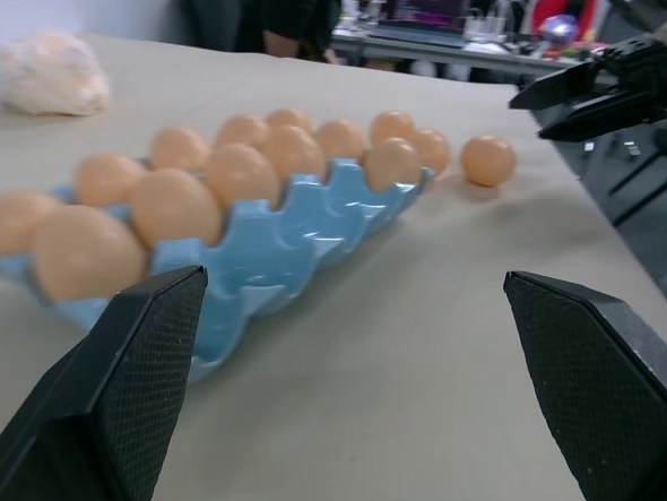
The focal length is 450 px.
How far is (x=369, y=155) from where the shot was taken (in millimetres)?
286

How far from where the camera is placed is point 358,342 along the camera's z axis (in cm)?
19.5

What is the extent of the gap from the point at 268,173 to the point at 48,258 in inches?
4.26

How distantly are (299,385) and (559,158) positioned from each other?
1.239ft

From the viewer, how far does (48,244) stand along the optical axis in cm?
16.8

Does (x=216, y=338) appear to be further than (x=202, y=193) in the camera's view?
No

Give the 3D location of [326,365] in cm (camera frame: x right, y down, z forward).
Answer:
(-0.3, 4.7, 18.1)

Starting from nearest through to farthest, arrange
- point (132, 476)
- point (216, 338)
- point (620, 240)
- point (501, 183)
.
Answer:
point (132, 476)
point (216, 338)
point (620, 240)
point (501, 183)

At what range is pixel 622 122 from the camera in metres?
0.339

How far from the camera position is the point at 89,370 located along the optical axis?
0.197 ft

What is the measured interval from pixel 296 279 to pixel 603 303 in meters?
0.132

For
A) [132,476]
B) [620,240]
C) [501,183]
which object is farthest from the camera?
[501,183]

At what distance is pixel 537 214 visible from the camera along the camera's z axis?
12.92 inches

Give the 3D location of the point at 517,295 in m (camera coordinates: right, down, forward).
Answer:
(0.041, 0.010, 0.099)

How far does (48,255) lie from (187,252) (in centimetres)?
5.2

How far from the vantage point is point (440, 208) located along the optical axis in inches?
12.63

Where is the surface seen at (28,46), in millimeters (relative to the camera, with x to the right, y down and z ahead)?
(-275, -184, 393)

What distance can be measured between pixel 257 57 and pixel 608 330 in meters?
0.894

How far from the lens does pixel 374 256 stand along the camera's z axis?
0.258 meters

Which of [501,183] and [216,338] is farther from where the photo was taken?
[501,183]

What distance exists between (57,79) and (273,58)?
51.8cm

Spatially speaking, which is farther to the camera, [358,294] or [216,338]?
[358,294]

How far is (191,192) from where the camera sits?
0.203 meters
